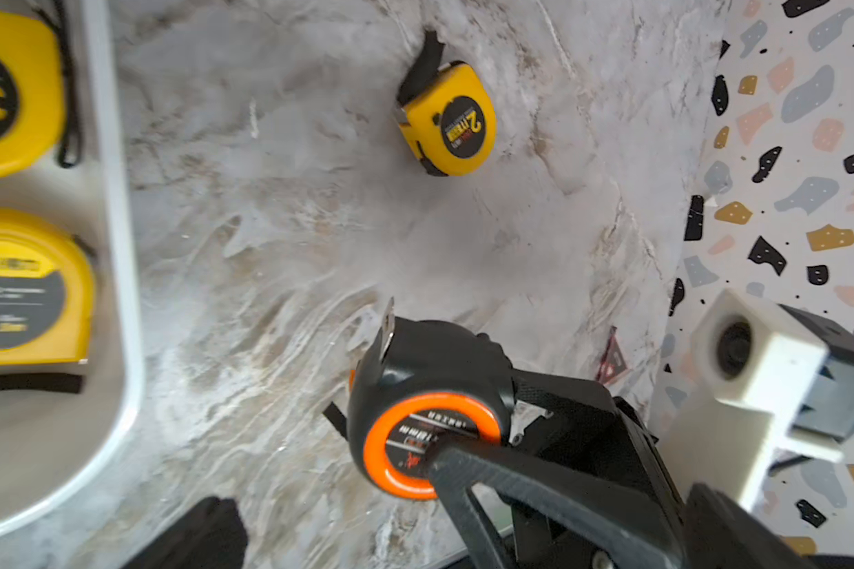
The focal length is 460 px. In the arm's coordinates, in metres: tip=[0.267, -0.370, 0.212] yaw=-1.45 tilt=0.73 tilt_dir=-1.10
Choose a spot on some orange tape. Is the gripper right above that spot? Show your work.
Orange tape: at (422, 390)
Where the gripper would land: (220, 287)
Gap right in the image ≈ 0.019 m
Gap up in the image ≈ 0.003 m
Image right, in the arm's axes = (cos(yaw), sin(yaw)) = (cos(-1.45), sin(-1.45)) = (0.121, -0.993)
Image up, in the arm's axes = (-sin(yaw), cos(yaw)) = (0.993, 0.121)
Move = gap right · image right + gap up · image up = 0.019 · (0.121, -0.993) + 0.003 · (0.993, 0.121) = (0.005, -0.019) m
Goal = tip + move = (0.267, -0.370) + (0.005, -0.019) = (0.272, -0.389) m
Distance to move = √(0.005² + (-0.019)²) = 0.01965 m
Lined up (within 0.02 m)? 0.01965 < 0.02, so yes
